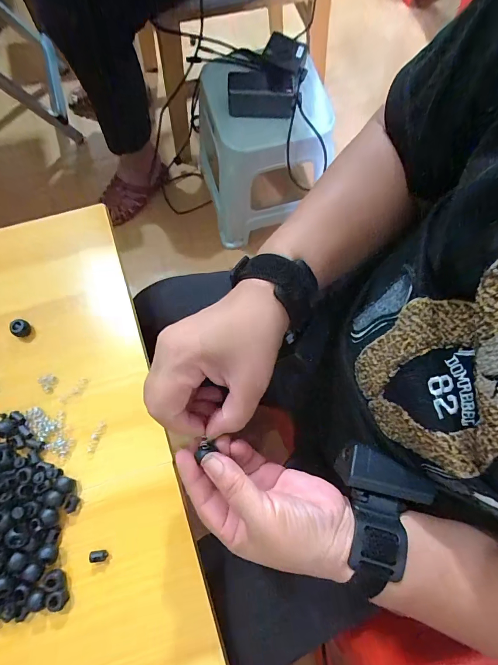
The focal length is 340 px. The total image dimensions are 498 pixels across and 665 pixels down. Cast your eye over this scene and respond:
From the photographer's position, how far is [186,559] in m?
0.281

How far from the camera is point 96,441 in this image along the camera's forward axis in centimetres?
31.8

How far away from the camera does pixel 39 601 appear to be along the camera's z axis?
26.1 cm

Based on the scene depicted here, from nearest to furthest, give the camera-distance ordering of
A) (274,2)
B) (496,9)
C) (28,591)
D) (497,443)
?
1. (497,443)
2. (496,9)
3. (28,591)
4. (274,2)

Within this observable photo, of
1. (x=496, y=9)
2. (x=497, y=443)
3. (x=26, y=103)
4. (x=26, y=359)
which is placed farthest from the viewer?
(x=26, y=103)

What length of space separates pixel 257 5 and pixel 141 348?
840 mm

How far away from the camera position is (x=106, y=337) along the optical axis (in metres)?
0.357

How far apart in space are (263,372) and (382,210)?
0.168 metres

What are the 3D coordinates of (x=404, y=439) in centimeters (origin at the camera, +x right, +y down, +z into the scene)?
(11.8, 8.3, 24.3)

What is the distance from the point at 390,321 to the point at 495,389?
94 mm

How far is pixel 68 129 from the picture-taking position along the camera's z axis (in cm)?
108.0

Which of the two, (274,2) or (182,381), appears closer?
(182,381)

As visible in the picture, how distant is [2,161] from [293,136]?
89.3cm

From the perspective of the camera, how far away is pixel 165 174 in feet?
3.357

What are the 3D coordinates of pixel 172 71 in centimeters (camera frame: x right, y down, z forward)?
(-20.5, -68.1, 104.8)

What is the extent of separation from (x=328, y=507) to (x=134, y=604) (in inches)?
7.86

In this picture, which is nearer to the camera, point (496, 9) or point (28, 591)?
point (496, 9)

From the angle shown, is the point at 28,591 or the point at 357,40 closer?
the point at 28,591

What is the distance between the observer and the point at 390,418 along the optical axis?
24.8 centimetres

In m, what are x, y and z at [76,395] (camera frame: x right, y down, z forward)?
(-0.171, 0.067, 0.336)

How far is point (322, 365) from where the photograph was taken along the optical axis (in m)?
0.280

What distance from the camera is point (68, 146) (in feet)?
3.573

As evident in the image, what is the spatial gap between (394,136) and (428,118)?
24 mm
